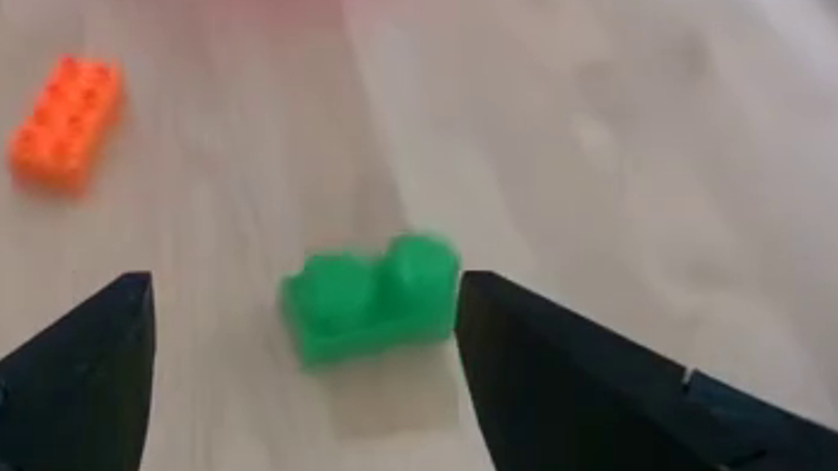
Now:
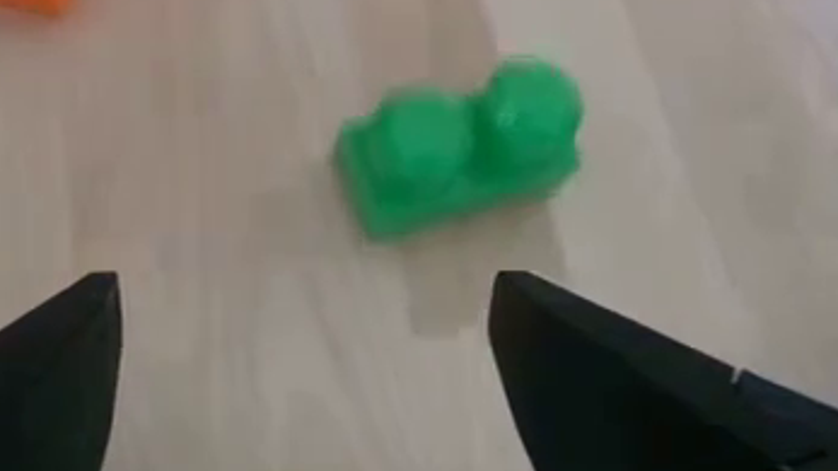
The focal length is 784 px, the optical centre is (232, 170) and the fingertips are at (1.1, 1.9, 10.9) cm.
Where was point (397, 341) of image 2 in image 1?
[324, 449]
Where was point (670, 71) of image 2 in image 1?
[541, 249]
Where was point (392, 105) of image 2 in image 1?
[314, 261]
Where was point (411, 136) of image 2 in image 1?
[328, 284]
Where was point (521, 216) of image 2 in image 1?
[422, 356]
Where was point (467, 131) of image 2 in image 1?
[372, 284]
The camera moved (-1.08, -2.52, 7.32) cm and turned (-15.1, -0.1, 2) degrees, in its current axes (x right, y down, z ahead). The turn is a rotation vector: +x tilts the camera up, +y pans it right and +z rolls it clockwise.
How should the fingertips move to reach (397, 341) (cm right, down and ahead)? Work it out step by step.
In image 1: (324, 449)
Lens distortion: small
Corrected for the turn = (324, 449) rotated by (15.1, 0.1, -2) degrees = (326, 228)
Disparity in y = 228 - 341 = -113 px
Pixels from centre = 228 - 170 = 58 px
Depth = (focal length × move down - pixels from centre × move ahead) / disparity = (784 × (-2.52) - 58 × 7.32) / (-113) = (-1975.68 - 424.56) / (-113) = -2400.24 / (-113) = 21.2 cm
Right of the camera = (x - centre x) × depth / focal length = (397 - 232) × 21.2 / 784 = 4.5 cm
Down from the camera = (y - centre y) × depth / focal length = (341 - 170) × 21.2 / 784 = 4.6 cm
Offset = (right, down, depth) - fingertips = (4.5, 4.6, 21.2) - (1.1, 1.9, 10.9) = (3.4, 2.7, 10.3) cm
Between the fingers? no
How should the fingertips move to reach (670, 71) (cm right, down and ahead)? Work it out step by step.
In image 1: (541, 249)
Lens distortion: small
Corrected for the turn = (541, 249) rotated by (15.1, 0.1, -2) degrees = (545, 30)
Disparity in x = 545 - 670 = -125 px
Pixels from centre = 545 - 232 = 313 px
Depth = (focal length × move right - pixels from centre × move ahead) / disparity = (784 × (-1.08) - 313 × 7.32) / (-125) = (-846.72 - 2291.16) / (-125) = -3137.88 / (-125) = 25.1 cm
Right of the camera ≈ 14.2 cm
Down from the camera ≈ -3.2 cm
Offset = (right, down, depth) - fingertips = (14.2, -3.2, 25.1) - (1.1, 1.9, 10.9) = (13.1, -5.1, 14.2) cm
Between the fingers? no
